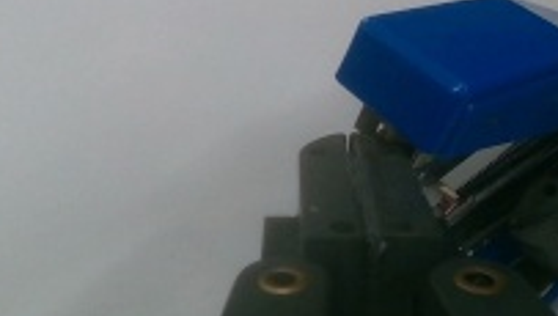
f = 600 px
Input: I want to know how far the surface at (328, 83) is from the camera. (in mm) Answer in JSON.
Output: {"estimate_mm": 204}
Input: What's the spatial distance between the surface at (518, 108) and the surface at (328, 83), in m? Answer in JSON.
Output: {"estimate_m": 0.11}
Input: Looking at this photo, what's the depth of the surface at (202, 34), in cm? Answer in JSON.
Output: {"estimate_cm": 22}
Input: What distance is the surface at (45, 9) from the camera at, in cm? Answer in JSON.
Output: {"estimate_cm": 23}
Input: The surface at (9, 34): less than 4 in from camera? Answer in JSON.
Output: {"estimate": false}
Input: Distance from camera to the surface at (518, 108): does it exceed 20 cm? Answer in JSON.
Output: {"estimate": false}
